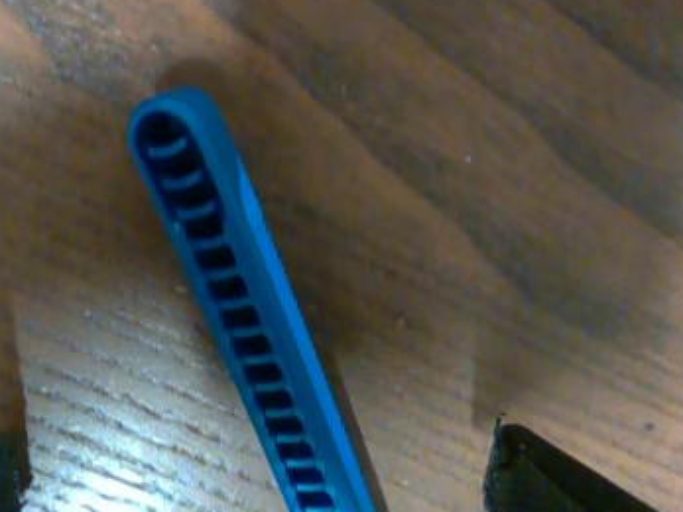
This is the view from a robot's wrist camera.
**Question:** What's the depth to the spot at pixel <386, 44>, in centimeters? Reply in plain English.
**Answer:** 9.1 cm or so.

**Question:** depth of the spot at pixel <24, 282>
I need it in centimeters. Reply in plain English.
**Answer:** I'd estimate 8.6 cm.

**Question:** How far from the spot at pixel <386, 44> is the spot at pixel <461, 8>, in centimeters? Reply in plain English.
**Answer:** It's about 1.2 cm.

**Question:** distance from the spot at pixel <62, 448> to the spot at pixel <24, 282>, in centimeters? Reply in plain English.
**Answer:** Roughly 2.7 cm.

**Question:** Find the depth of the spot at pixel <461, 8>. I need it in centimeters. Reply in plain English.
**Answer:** About 9.3 cm.

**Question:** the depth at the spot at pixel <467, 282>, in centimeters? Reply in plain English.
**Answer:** It's 10.4 cm away.

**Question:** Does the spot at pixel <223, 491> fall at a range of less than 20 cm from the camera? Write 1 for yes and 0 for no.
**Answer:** 1

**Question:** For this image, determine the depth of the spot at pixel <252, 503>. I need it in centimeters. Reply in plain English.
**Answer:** 10.5 cm, roughly.

